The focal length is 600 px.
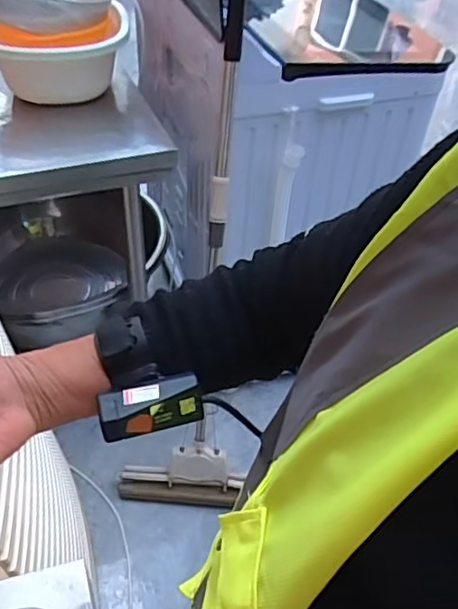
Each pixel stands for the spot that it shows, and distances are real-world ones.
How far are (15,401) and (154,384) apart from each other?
0.092 meters

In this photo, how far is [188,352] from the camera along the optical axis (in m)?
0.427

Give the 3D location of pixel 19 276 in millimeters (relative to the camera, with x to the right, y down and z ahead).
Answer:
(-682, -86, 1911)

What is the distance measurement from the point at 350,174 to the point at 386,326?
3.807 feet

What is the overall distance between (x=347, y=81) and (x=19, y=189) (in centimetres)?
64.0

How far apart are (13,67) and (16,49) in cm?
3.4

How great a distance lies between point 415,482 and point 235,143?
3.401ft

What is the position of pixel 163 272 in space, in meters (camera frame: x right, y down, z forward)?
(-0.229, -0.101, 2.068)

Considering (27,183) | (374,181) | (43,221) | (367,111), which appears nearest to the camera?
(27,183)

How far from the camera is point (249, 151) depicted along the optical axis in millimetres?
1197

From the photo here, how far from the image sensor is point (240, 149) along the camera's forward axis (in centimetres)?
118.0

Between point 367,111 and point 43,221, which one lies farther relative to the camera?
point 43,221

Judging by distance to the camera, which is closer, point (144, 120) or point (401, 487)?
point (401, 487)

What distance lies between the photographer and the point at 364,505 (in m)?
0.220

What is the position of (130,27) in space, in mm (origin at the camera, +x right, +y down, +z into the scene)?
(-217, -590, 1353)

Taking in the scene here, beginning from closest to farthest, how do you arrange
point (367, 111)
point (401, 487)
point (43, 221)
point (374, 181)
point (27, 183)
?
point (401, 487) < point (27, 183) < point (367, 111) < point (374, 181) < point (43, 221)

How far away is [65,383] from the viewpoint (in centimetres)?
39.5

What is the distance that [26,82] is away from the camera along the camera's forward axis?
1250mm

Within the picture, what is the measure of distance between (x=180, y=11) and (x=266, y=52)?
1.556 feet

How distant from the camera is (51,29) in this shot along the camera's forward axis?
119.7cm

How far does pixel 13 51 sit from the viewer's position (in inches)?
46.72

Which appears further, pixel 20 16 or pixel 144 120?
pixel 144 120

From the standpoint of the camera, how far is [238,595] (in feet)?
0.977
